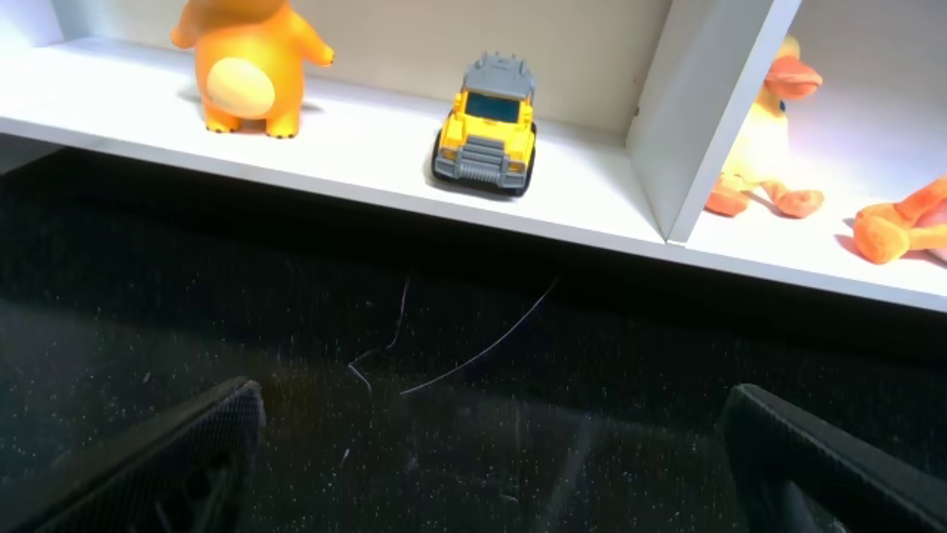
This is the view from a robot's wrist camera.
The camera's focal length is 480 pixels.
How wide is the toy truck, for grasping purposes? -> 2.0 inches.
Quick question, how long is the toy truck? -> 3.4 inches.
